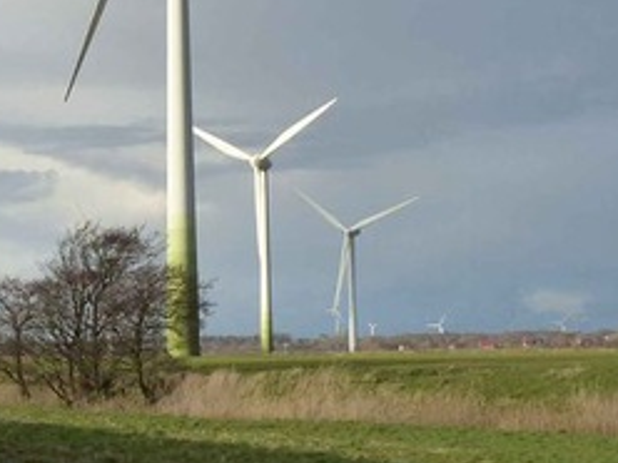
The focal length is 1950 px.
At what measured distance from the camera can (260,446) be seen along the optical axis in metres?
44.7

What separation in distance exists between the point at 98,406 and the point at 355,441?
71.6 ft

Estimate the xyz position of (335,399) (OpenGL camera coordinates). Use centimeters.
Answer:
(76, -506, -5944)

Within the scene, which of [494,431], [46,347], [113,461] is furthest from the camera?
[46,347]

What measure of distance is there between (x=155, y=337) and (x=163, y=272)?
288 cm

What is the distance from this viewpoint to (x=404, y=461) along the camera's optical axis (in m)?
40.2

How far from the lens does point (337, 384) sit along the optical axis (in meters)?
67.0

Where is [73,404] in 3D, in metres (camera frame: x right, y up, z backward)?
(-8.31, -6.14, -68.85)

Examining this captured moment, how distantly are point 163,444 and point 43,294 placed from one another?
23633 mm

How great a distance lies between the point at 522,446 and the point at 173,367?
2813cm

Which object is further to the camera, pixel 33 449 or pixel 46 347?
pixel 46 347

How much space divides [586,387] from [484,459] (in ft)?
98.1

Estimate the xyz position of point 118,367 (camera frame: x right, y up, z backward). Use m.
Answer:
(-6.75, -4.83, -69.14)

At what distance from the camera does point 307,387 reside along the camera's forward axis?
64265 millimetres

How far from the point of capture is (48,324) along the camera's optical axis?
6957 cm

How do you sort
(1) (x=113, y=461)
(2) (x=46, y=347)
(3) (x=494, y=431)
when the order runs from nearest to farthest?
(1) (x=113, y=461), (3) (x=494, y=431), (2) (x=46, y=347)

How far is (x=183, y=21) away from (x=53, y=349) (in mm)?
16175

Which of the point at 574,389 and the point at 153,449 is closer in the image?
the point at 153,449

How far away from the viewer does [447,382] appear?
251 feet

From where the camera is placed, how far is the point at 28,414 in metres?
60.4

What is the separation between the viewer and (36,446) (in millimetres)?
46201

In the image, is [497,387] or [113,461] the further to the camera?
[497,387]

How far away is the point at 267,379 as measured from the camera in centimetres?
7039
